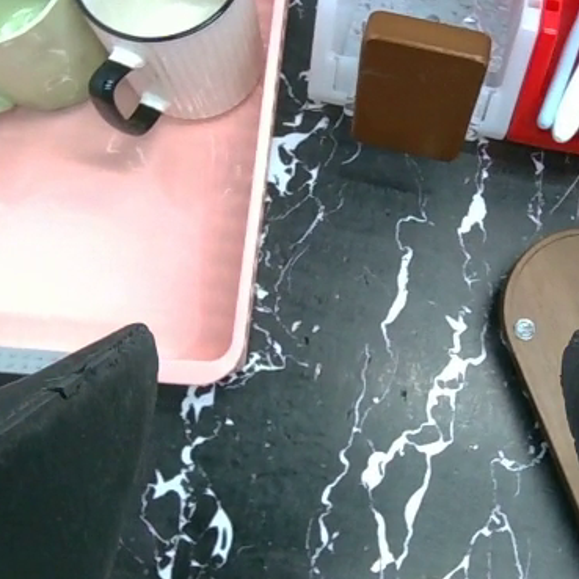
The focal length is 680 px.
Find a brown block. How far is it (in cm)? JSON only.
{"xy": [424, 60], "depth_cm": 31.3}
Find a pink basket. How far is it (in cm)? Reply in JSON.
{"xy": [18, 233], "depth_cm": 39.6}
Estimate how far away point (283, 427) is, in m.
0.377
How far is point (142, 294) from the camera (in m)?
0.390
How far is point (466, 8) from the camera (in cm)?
34.5
